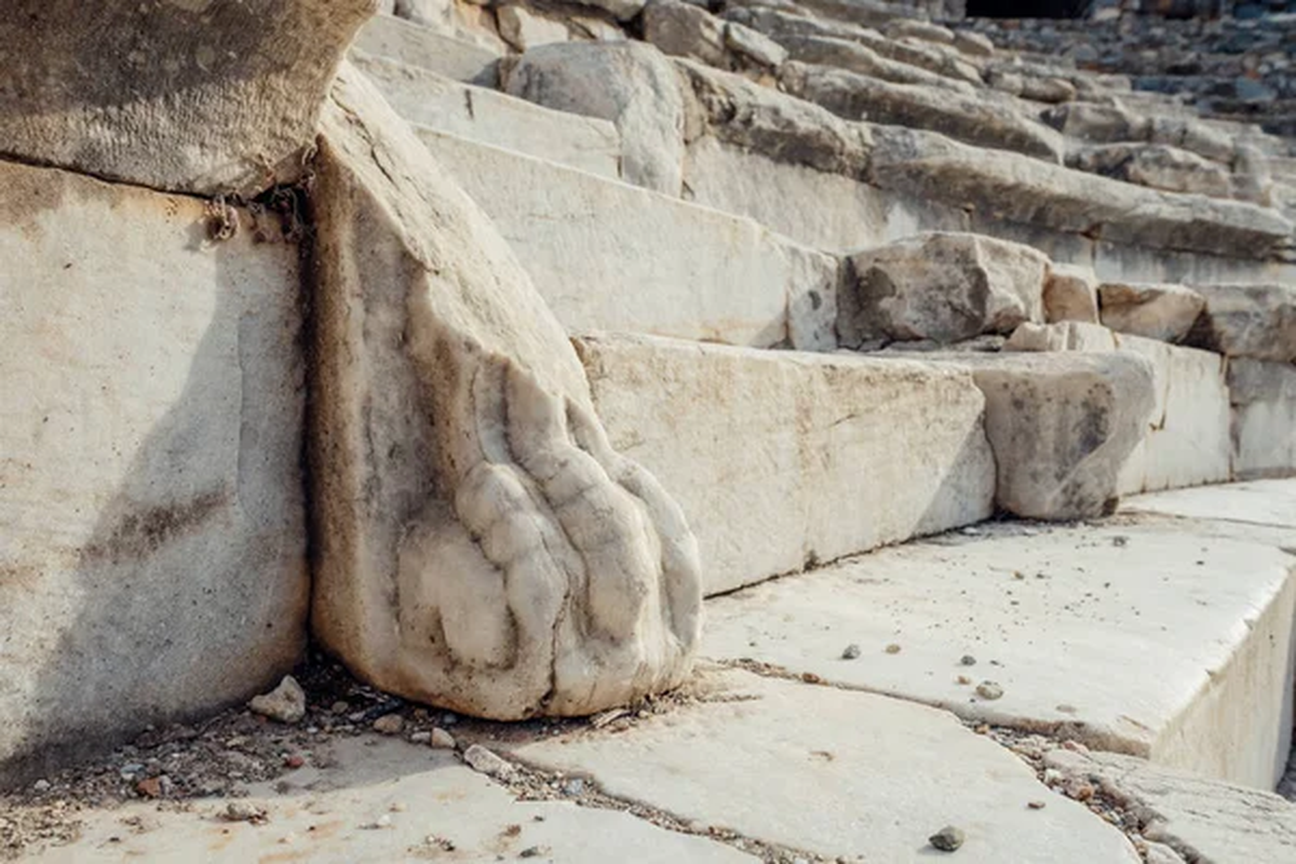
Give me the depth of the stone slab at column 793, row 450.
A. 1.35 metres
B. 5.43 metres
C. 2.71 metres
D. 10.91 metres
Answer: C. 2.71 metres
